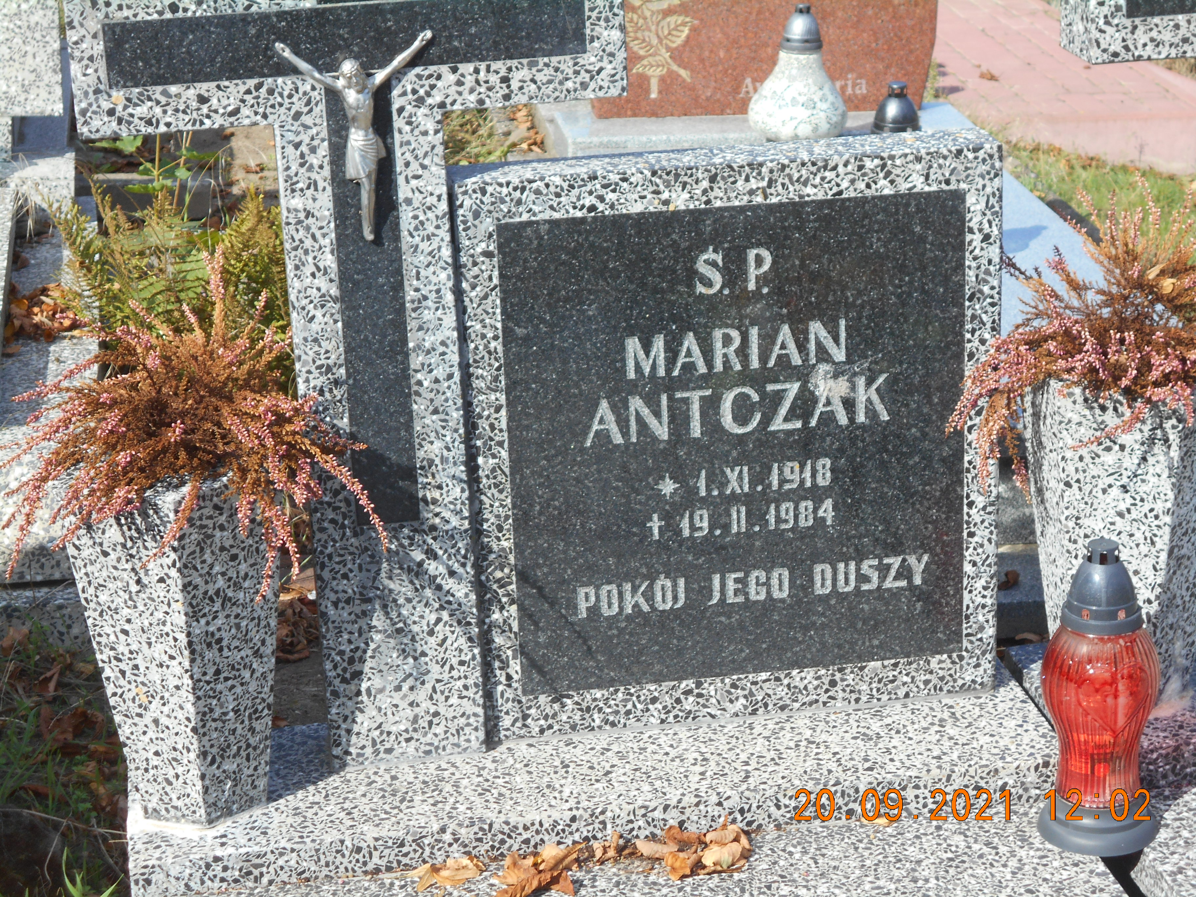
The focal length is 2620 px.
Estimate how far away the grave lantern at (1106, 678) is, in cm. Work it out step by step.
Endpoints: (1102, 538), (1098, 856)
Physical size: about 26.0 cm
Size in pixels = sqrt((1102 - 1098)^2 + (856 - 538)^2) = 318 px
Depth = focal length * physical size / size in pixels = 2620 * 26.0 / 318 = 214.2 cm
